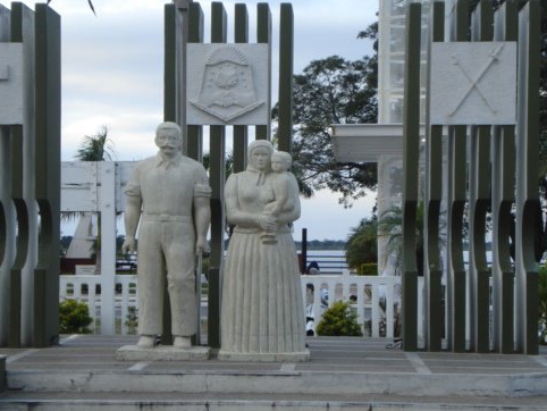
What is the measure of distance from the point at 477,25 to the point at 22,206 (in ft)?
16.5

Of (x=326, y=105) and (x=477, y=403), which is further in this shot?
(x=326, y=105)

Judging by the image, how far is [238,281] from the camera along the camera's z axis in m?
10.6

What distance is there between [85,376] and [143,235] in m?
1.78

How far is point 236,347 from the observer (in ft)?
35.0

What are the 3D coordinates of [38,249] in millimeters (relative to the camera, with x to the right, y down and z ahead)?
(-2483, 461, 12425)

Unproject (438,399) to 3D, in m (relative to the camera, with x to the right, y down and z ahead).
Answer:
(1.29, 1.51, 9.25)

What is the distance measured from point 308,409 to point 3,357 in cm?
251

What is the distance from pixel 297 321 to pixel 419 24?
3360 mm

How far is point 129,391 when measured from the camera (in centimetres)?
948

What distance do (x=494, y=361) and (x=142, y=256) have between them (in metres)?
3.42

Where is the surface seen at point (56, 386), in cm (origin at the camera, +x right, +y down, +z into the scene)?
(-174, 145, 943)

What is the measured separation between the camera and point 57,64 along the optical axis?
12554 mm

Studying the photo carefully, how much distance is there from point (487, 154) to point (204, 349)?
353 centimetres

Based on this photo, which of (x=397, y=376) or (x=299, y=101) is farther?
(x=299, y=101)

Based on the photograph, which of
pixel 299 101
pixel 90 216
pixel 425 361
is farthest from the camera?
pixel 299 101

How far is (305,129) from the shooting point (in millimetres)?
38259

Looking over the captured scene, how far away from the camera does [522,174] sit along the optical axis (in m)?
12.0

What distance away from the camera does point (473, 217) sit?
40.0 ft

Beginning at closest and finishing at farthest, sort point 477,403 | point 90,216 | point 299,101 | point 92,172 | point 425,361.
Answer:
point 477,403, point 425,361, point 92,172, point 90,216, point 299,101

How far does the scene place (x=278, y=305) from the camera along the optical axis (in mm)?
10611

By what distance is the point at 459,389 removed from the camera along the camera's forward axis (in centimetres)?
938

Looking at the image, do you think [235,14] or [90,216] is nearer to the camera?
[235,14]
